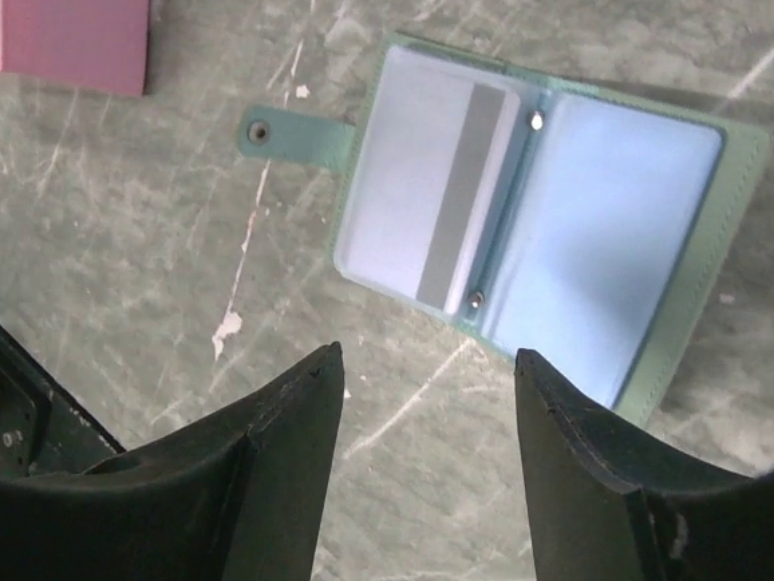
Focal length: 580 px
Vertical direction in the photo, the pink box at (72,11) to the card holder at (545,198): down.
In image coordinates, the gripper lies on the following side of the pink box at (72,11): right.
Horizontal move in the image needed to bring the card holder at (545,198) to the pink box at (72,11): left.
